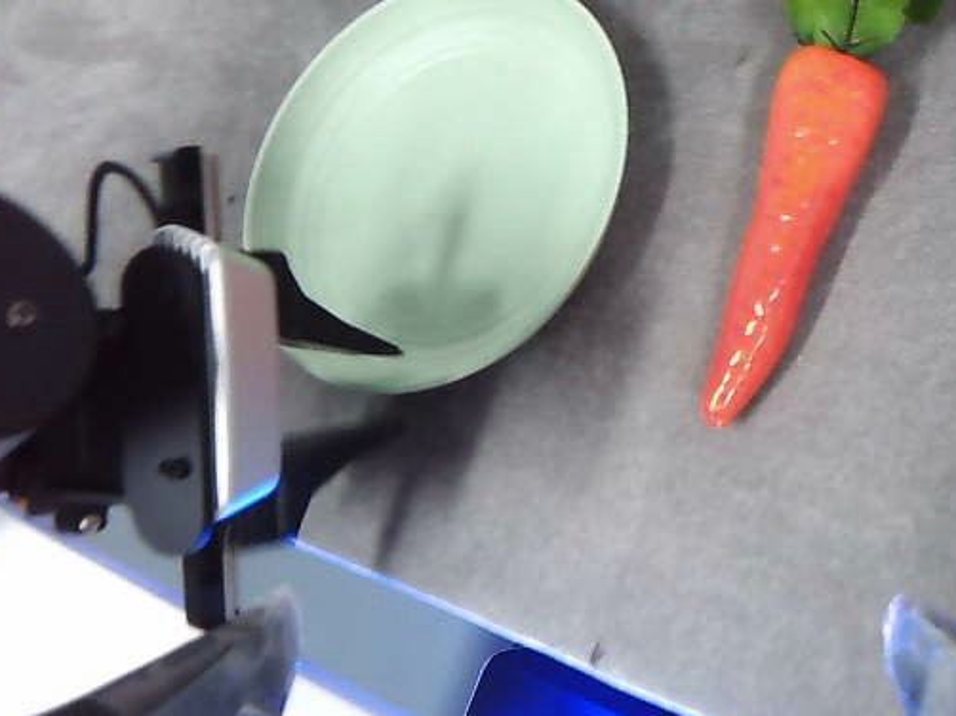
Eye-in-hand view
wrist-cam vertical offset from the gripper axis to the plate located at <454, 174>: Up 1.9 inches
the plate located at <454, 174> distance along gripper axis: 12.5 inches
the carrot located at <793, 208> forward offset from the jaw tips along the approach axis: 7.9 inches
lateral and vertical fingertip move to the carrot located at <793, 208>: Right 2.7 inches / up 1.7 inches
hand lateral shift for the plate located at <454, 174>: Left 2.7 inches
